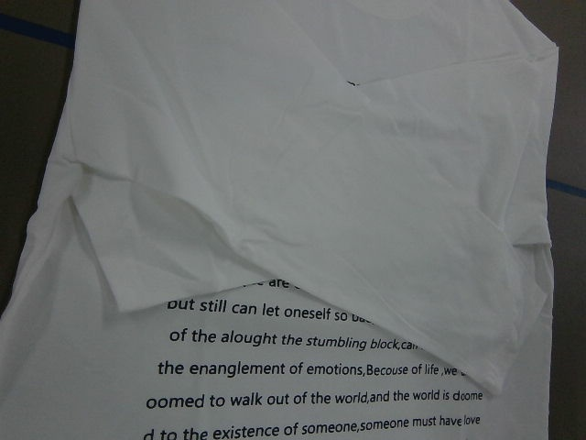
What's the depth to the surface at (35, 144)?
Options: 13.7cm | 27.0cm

27.0cm

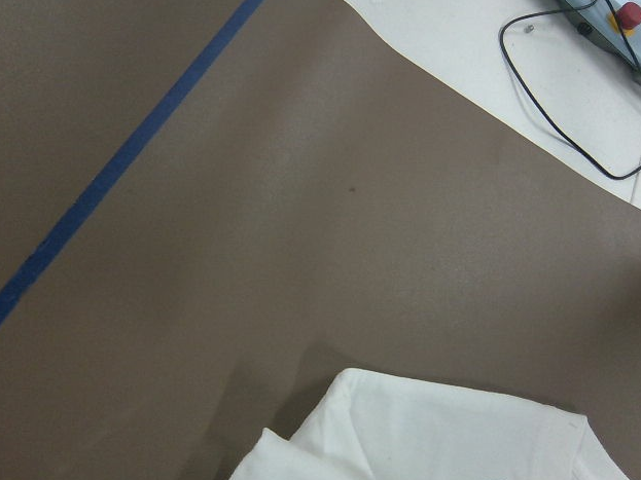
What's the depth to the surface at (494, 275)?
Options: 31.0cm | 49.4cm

31.0cm

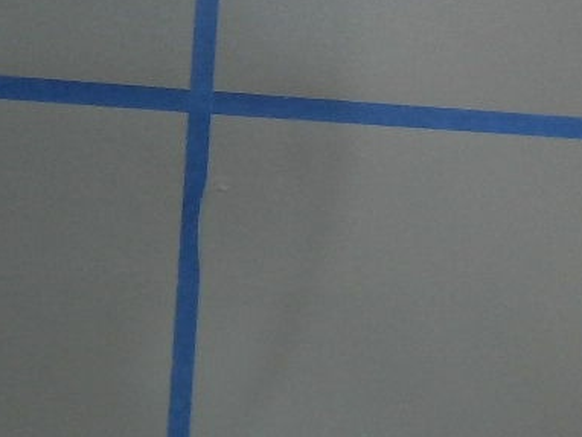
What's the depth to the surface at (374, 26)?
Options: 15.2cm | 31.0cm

31.0cm

